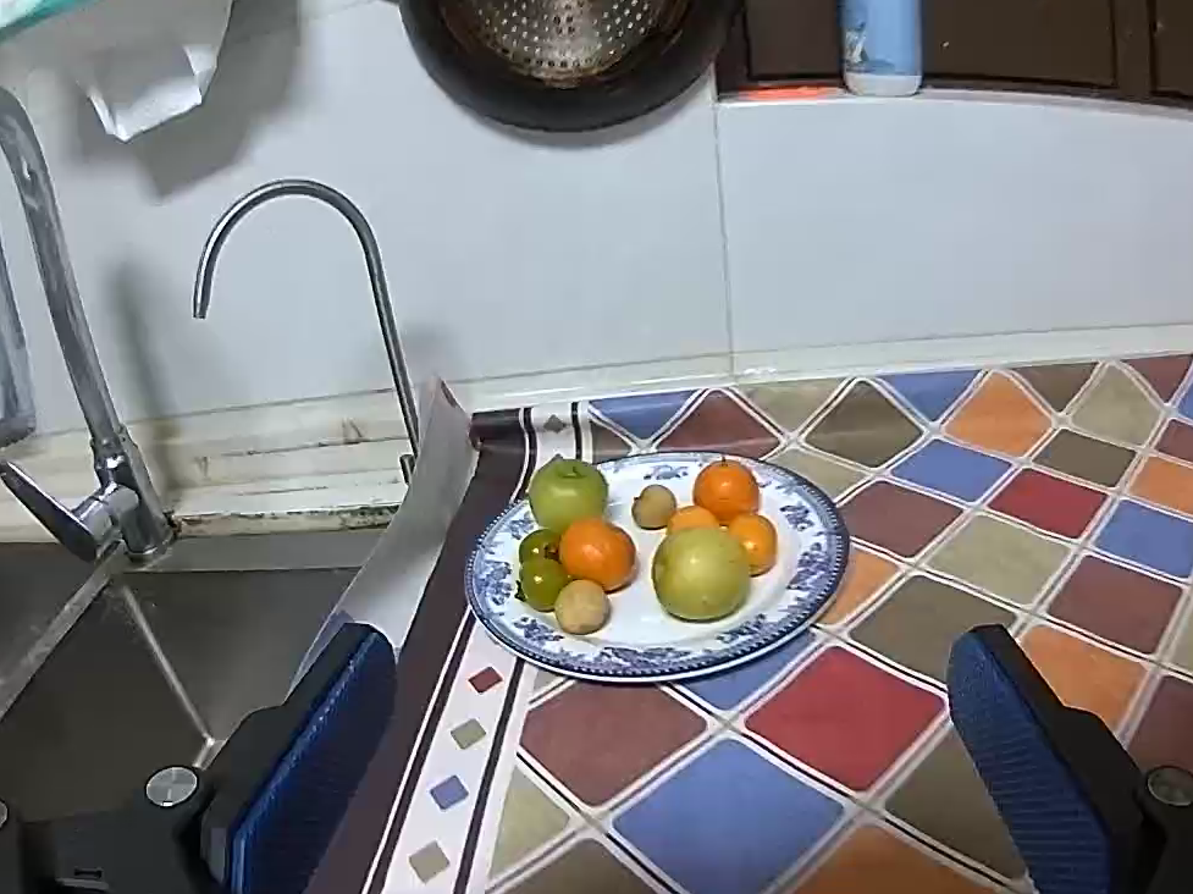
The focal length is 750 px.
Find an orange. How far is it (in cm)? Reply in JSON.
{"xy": [595, 547], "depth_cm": 39.3}
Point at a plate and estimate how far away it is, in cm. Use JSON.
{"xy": [642, 646], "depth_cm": 36.1}
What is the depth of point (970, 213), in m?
0.519
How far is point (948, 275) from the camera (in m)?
0.540
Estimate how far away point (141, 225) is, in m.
0.492
